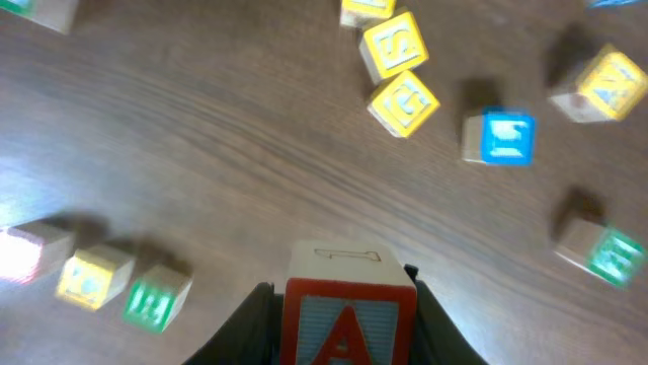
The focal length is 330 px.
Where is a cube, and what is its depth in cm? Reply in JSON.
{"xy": [403, 104], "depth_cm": 20.8}
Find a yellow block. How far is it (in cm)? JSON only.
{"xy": [613, 81], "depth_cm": 20.6}
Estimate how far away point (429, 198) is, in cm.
24.6
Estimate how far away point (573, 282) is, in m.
0.25
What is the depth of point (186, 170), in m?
0.24
